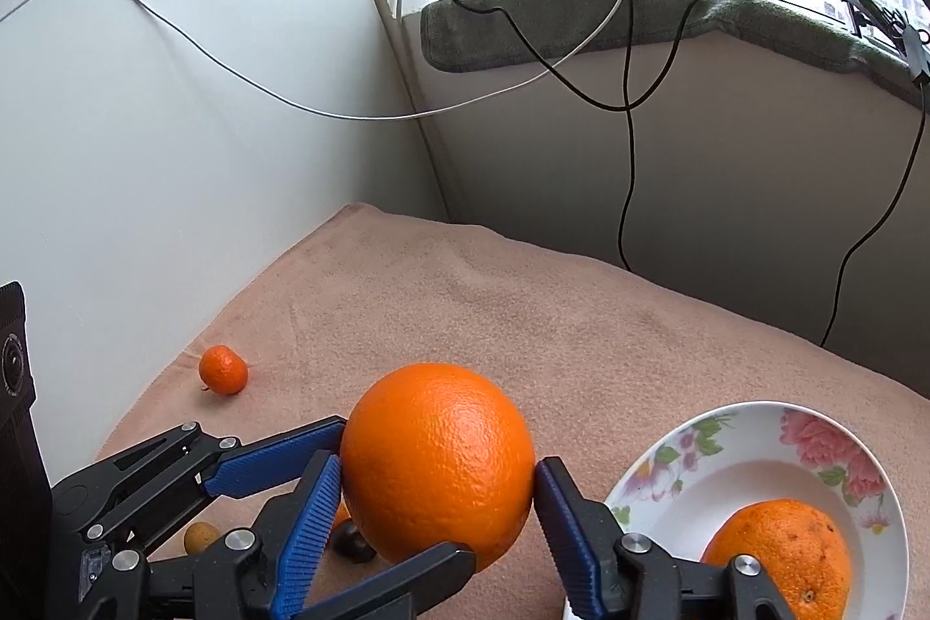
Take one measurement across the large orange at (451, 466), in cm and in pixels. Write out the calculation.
Actual span ≈ 5.7 cm
Edges: (339, 455), (533, 474)
Span in the image = sqrt((533 - 339)^2 + (474 - 455)^2) = 195 px
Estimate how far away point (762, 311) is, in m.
0.31
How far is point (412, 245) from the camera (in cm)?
34.2
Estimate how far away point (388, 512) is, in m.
0.10
